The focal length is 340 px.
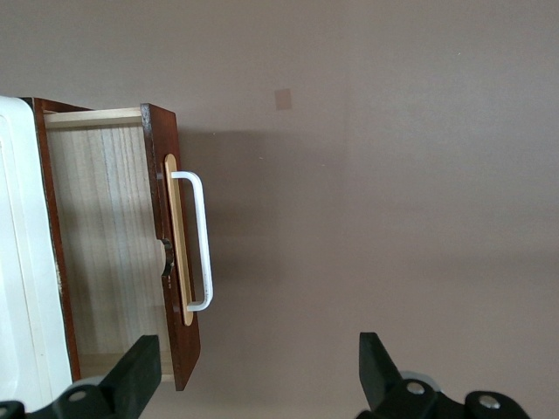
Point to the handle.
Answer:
(200,241)

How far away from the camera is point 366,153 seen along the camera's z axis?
19.93 inches

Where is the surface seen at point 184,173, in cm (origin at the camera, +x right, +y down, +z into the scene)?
(-11.1, -4.7, 38.8)

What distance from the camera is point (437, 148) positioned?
0.498 meters

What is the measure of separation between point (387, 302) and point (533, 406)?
30.7 centimetres

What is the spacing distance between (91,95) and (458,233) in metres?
0.604

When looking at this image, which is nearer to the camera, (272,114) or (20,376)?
(20,376)

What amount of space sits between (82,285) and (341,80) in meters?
0.443

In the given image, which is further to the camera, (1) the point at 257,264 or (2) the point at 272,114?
(1) the point at 257,264

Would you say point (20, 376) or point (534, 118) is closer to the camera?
point (20, 376)

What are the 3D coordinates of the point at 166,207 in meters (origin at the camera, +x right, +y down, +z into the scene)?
(-0.125, -0.007, 0.365)

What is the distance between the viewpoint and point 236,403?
1.993 feet

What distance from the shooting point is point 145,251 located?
0.411 meters

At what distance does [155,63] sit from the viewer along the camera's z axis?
0.503 m

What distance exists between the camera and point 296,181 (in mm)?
521

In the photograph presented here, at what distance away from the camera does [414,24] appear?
0.468 m

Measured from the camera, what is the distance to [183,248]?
1.343 feet

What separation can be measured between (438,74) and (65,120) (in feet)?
1.575
